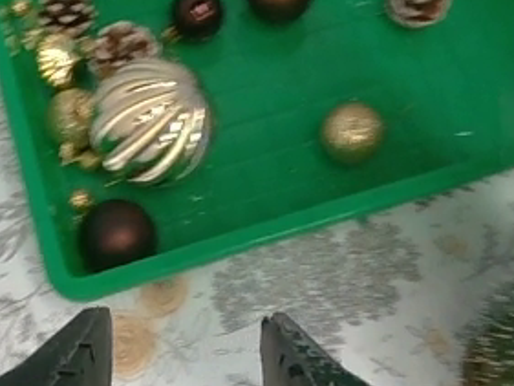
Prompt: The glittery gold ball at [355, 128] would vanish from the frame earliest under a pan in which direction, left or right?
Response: left

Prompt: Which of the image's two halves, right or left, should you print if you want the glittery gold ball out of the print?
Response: left

